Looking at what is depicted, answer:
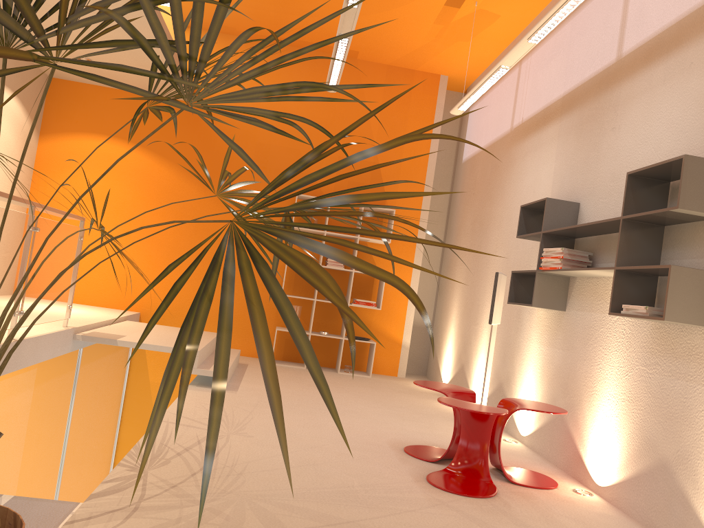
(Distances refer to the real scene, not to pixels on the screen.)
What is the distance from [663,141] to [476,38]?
3.54 metres

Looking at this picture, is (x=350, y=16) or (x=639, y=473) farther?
(x=350, y=16)

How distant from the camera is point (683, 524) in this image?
2861 mm

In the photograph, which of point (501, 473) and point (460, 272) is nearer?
point (501, 473)

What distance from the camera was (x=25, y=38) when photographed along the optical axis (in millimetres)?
1491

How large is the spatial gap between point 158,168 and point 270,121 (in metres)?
1.46

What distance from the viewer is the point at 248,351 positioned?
7.38m

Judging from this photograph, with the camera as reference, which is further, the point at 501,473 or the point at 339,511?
the point at 501,473

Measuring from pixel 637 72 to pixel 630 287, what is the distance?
1.49 metres

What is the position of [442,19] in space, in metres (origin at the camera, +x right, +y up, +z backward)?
(0.92, 2.50, -6.23)

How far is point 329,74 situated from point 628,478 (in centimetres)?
386

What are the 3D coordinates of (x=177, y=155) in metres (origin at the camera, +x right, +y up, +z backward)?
(-2.10, 1.30, -7.35)

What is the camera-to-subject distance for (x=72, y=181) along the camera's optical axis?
23.6ft

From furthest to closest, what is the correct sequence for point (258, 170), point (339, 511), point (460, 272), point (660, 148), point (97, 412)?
point (460, 272) → point (97, 412) → point (660, 148) → point (339, 511) → point (258, 170)

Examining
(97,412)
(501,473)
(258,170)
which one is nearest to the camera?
(258,170)

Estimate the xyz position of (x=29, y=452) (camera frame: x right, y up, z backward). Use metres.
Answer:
(-2.39, -1.39, -4.51)

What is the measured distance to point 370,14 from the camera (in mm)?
6358

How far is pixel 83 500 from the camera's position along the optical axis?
243 inches

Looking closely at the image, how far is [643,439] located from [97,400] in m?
5.05

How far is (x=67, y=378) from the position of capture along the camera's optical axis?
5117 mm

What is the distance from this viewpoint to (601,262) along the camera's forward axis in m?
3.97

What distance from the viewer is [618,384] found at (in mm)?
3566

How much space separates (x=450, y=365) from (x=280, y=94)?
553 centimetres
